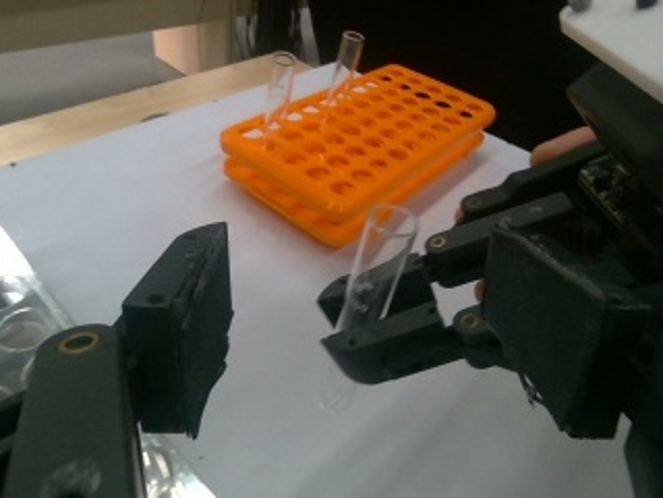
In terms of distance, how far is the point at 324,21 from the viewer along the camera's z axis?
1.417m

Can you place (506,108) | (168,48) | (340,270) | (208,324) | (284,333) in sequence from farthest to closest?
(168,48), (506,108), (340,270), (284,333), (208,324)

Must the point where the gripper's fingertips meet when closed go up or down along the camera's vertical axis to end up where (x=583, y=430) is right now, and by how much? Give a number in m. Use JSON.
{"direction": "down", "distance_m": 0.031}

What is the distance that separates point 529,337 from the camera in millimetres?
89

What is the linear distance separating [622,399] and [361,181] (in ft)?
0.822

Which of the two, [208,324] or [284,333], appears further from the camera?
[284,333]

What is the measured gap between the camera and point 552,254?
0.085 metres

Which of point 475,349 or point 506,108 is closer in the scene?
point 475,349

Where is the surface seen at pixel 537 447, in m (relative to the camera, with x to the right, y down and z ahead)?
(0.107, 0.103, 0.237)

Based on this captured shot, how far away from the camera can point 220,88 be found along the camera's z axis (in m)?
0.534

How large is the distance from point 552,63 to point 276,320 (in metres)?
0.943

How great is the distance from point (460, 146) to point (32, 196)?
347mm

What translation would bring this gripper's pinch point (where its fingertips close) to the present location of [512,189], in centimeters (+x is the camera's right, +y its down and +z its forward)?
(6.1, -2.4, 5.5)

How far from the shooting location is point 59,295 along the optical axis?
260 mm

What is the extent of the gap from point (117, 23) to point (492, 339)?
167.7 centimetres

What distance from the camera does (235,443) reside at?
216 mm

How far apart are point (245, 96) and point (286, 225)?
216mm

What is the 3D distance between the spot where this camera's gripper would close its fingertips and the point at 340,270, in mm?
201

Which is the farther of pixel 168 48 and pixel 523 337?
pixel 168 48

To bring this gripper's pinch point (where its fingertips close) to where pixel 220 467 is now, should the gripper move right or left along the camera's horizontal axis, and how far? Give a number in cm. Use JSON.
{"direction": "left", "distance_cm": 5.7}

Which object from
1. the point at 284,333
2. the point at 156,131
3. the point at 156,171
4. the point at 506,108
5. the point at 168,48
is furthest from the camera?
the point at 168,48

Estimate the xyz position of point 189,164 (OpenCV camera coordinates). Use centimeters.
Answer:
(-12.1, -7.1, 37.6)

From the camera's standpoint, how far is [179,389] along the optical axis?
2.91 inches

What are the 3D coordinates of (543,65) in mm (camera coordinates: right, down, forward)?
(449, -389, 968)

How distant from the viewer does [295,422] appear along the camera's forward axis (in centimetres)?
22.9

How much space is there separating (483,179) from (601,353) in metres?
0.372

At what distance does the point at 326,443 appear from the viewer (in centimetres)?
22.4
